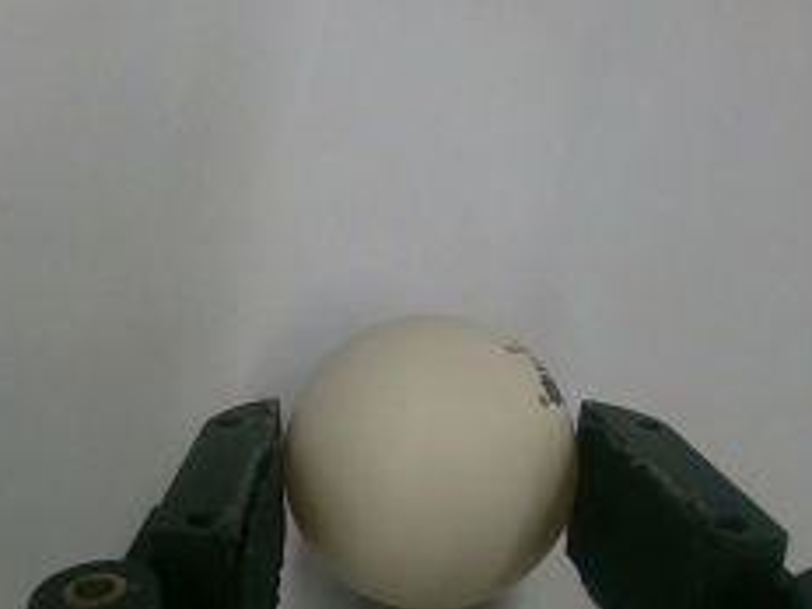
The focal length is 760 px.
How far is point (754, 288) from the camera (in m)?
0.136
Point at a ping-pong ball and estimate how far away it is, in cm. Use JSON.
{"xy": [428, 432], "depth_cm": 8.1}
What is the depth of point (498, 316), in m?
0.136
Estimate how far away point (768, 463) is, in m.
0.133
